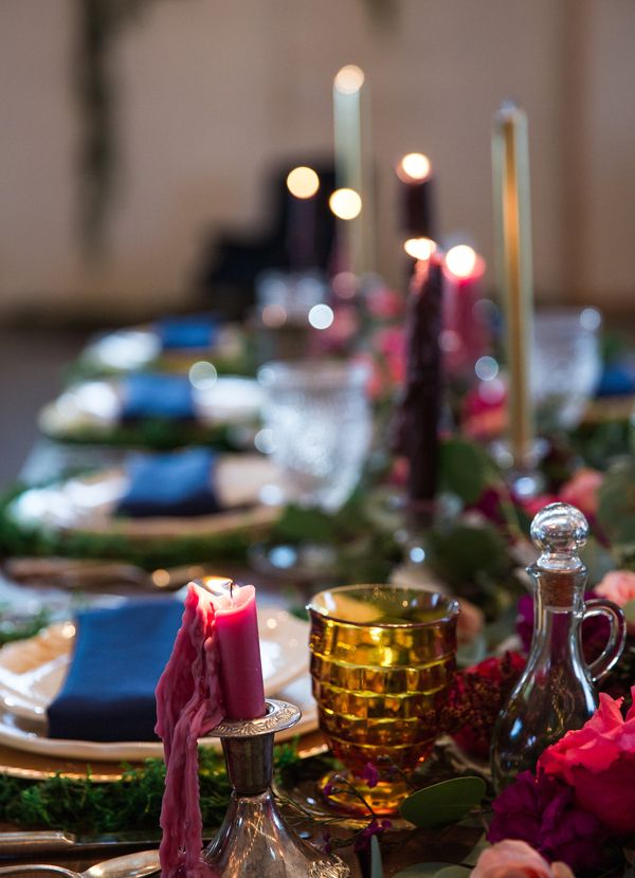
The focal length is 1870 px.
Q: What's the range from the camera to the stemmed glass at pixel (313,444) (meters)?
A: 1.53 m
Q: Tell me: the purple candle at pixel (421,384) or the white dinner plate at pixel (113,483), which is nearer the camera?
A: The purple candle
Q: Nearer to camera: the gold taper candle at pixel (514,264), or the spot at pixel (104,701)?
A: The spot at pixel (104,701)
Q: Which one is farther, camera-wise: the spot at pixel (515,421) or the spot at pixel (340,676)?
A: The spot at pixel (515,421)
